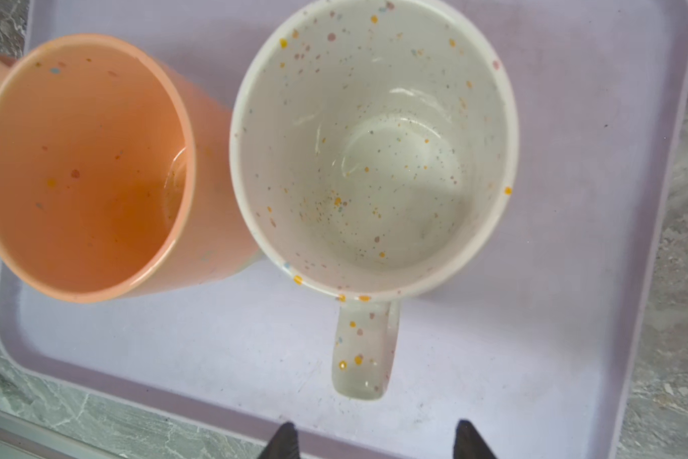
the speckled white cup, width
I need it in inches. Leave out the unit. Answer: 3.4
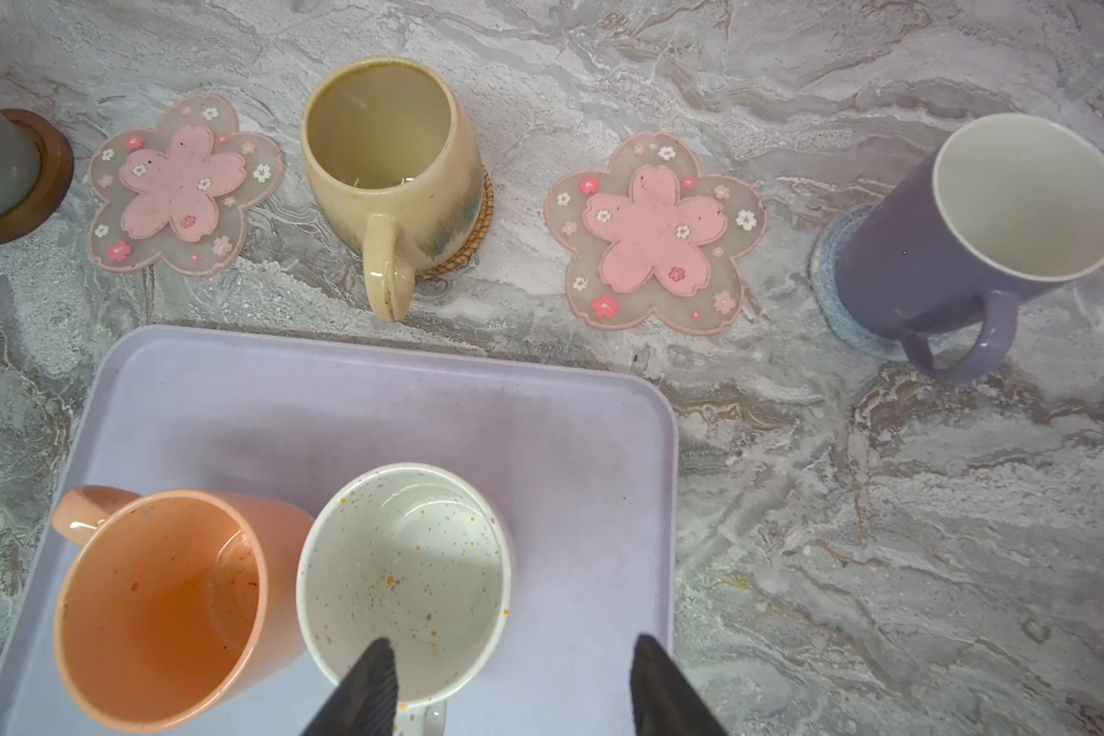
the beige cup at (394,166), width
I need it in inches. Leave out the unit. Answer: 3.6
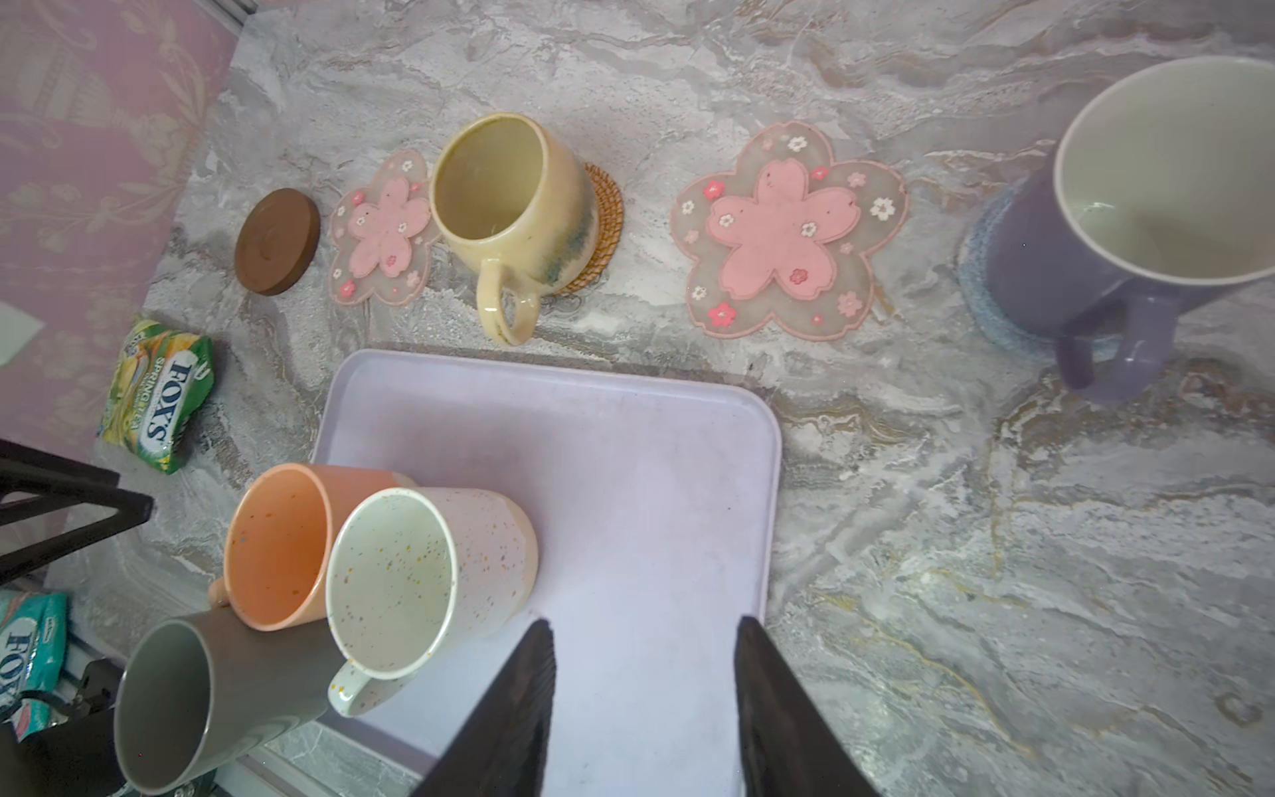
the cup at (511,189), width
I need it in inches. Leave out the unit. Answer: 3.8
